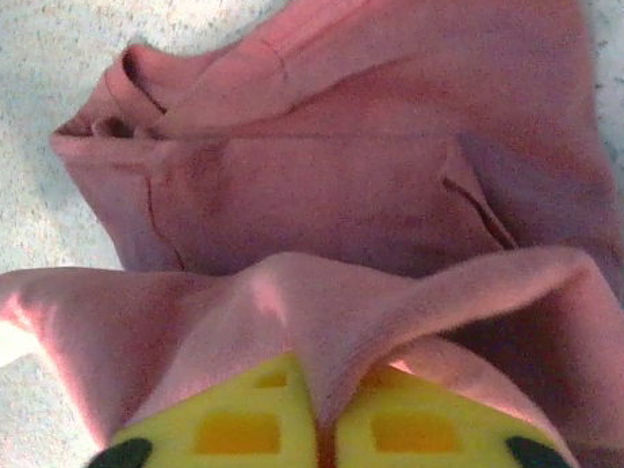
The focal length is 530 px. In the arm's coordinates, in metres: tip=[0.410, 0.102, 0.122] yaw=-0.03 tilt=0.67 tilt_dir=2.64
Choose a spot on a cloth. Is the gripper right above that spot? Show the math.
Cloth: pixel (368, 183)
Where the gripper would land: (500, 248)
Offset right in the picture ≈ -0.051 m
Offset up in the picture ≈ 0.016 m
Picture right, in the arm's axes = (cos(yaw), sin(yaw)) = (cos(-0.03), sin(-0.03)) = (1.000, -0.030)
Picture up, in the arm's axes = (-sin(yaw), cos(yaw)) = (0.030, 1.000)
Move = offset right × picture right + offset up × picture up = -0.051 × (1.000, -0.030) + 0.016 × (0.030, 1.000) = (-0.051, 0.018) m
Goal = tip + move = (0.410, 0.102) + (-0.051, 0.018) = (0.359, 0.120) m
Length of the move = √((-0.051)² + 0.018²) = 0.054 m
Lined up (within 0.02 m)? 0.054 ≥ 0.02, so no
